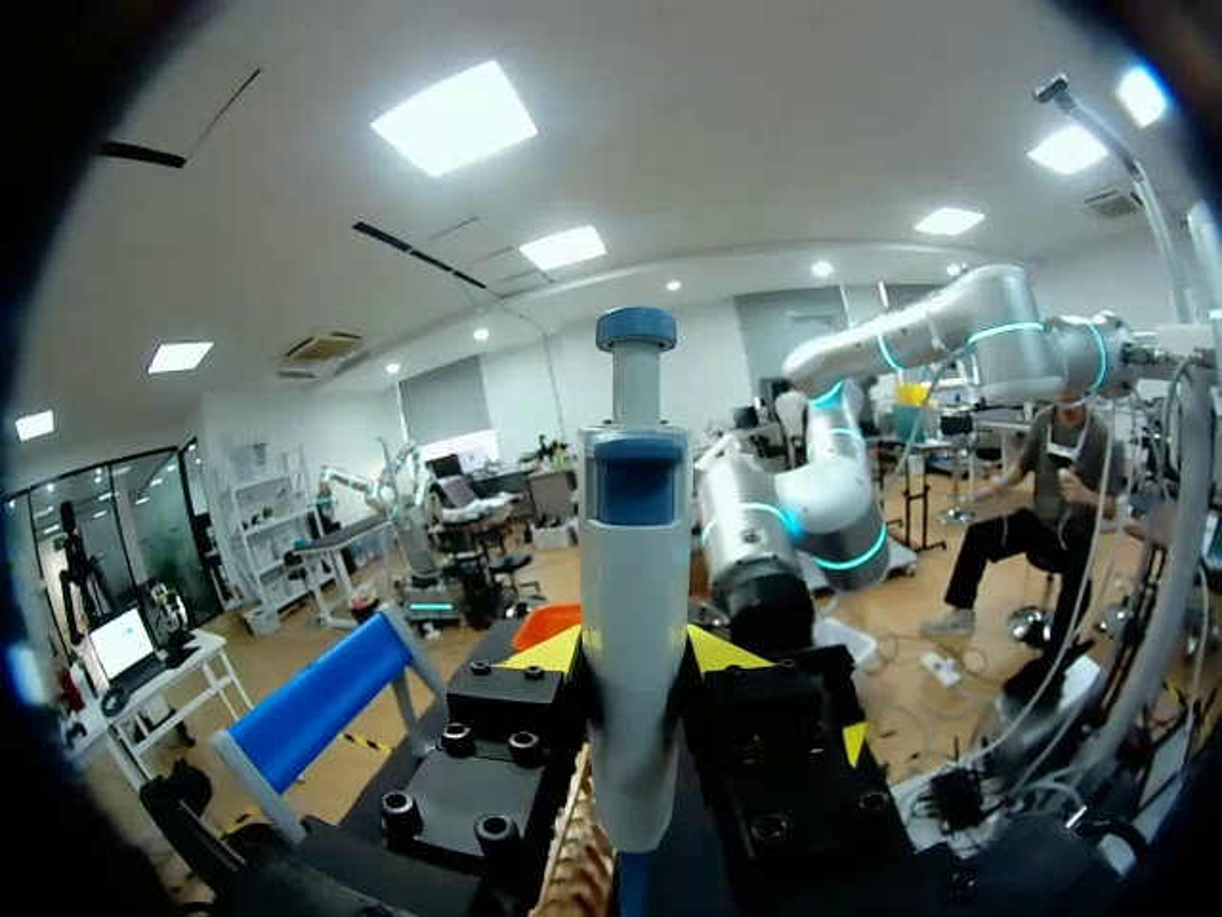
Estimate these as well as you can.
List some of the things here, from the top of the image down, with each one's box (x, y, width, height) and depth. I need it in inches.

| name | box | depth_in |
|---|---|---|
| black office chair | [939, 413, 37, 112] | 98.2 |
| white desk | [294, 516, 99, 113] | 96.6 |
| black office chair | [489, 552, 53, 48] | 105.1 |
| orange plastic bin | [512, 604, 68, 47] | 29.7 |

